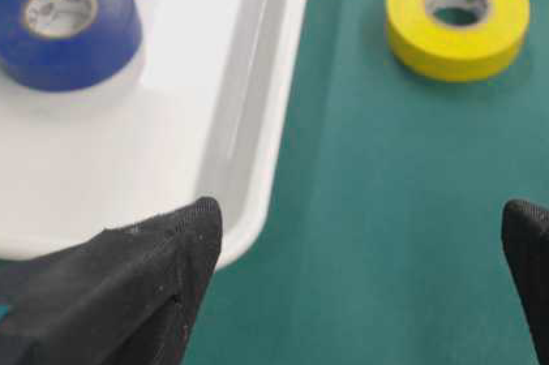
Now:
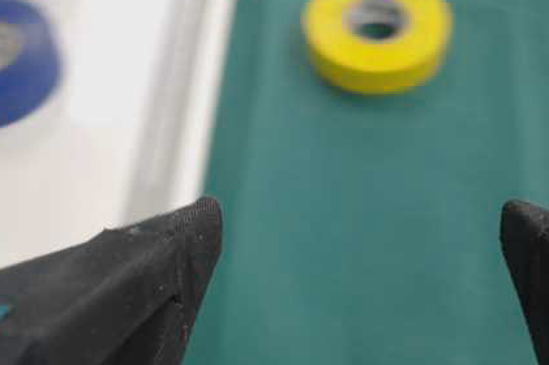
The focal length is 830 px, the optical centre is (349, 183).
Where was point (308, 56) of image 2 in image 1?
[385, 39]
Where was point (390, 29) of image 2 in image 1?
[469, 15]
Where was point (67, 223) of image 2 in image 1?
[135, 192]
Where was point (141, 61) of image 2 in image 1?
[216, 34]
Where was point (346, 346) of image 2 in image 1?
[411, 337]
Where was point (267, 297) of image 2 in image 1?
[333, 282]
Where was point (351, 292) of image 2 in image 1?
[418, 283]
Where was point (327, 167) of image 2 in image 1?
[400, 154]
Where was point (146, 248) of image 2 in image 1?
on the gripper
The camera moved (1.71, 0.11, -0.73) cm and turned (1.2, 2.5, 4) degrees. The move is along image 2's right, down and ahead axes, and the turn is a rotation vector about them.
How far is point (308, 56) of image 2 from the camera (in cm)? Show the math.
In image 1: (385, 39)
Lens distortion: small
Corrected for the turn = (385, 39) rotated by (-1.2, -2.5, -4) degrees = (339, 56)
Parallax in x = 339 - 308 = 31 px
Pixels from centre = 339 - 349 = -10 px
Depth = (focal length × move right - pixels from centre × move ahead) / parallax = (830 × 1.71 - (-10) × (-0.73)) / 31 = (1419.3 - 7.3) / 31 = 1412 / 31 = 45.5 cm
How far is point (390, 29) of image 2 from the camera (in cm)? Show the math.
In image 1: (469, 15)
Lens distortion: small
Corrected for the turn = (469, 15) rotated by (-1.2, -2.5, -4) degrees = (421, 27)
Parallax in x = 421 - 390 = 31 px
Pixels from centre = 421 - 349 = 72 px
Depth = (focal length × move right - pixels from centre × move ahead) / parallax = (830 × 1.71 - 72 × (-0.73)) / 31 = (1419.3 - (-52.56)) / 31 = 1471.86 / 31 = 47.5 cm
